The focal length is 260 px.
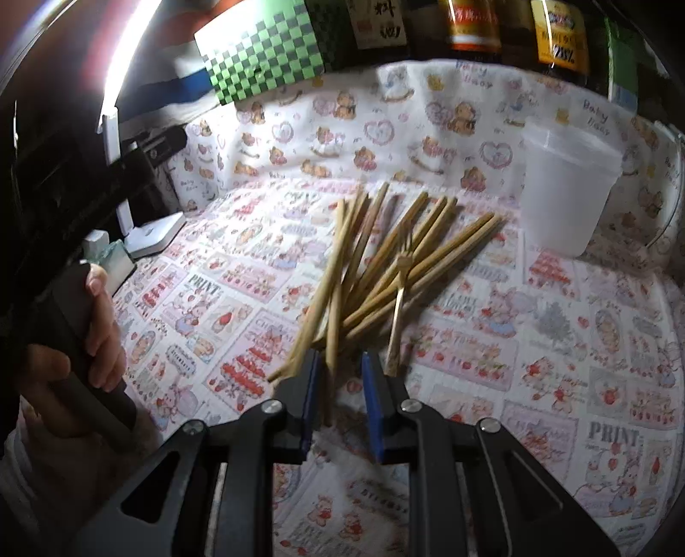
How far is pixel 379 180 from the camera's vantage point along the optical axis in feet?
1.011

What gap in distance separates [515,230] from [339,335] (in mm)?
191

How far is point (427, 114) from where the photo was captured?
0.216 metres

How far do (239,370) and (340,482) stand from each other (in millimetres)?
97

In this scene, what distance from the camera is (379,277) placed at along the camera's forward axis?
0.190m

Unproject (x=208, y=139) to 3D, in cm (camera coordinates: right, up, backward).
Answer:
(-23.3, 26.5, -36.5)

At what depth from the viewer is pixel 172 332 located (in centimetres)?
19.6

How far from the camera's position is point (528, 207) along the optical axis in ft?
0.610

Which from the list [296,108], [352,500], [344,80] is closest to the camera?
[352,500]

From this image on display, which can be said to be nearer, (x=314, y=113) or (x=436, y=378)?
(x=436, y=378)

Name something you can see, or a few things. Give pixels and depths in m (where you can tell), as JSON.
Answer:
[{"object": "bottles", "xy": [513, 30]}, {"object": "fork", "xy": [400, 295], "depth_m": 0.160}, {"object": "plastic cup", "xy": [564, 193]}]

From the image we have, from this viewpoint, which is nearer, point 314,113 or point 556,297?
point 556,297

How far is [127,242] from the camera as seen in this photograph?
33.4cm

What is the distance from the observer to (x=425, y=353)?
0.146m

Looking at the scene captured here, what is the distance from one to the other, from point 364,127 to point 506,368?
0.917 feet

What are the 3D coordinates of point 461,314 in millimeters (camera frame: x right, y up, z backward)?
(79, -16, -158)

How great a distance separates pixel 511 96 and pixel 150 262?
48.3cm

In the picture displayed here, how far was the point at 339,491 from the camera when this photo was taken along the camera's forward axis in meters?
0.101
